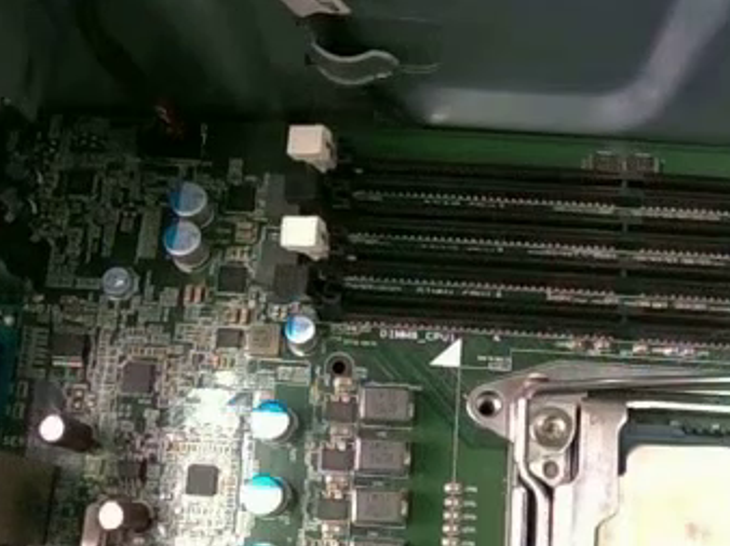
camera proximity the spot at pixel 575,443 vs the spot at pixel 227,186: spot at pixel 575,443
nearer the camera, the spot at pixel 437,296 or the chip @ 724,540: chip @ 724,540
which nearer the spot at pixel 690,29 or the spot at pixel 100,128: spot at pixel 690,29
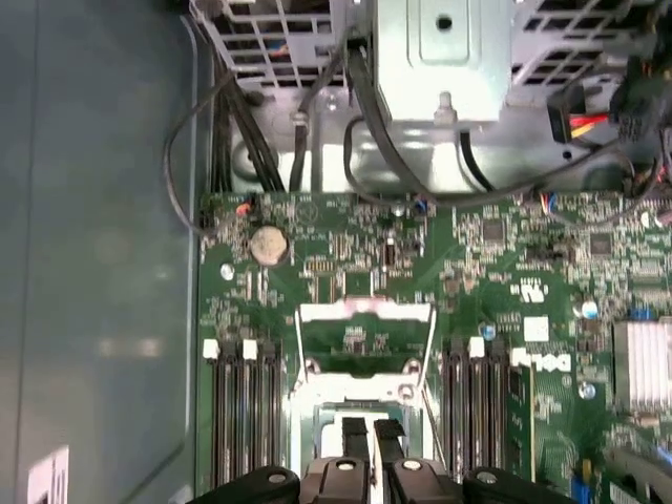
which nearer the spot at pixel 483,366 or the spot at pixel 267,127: spot at pixel 483,366
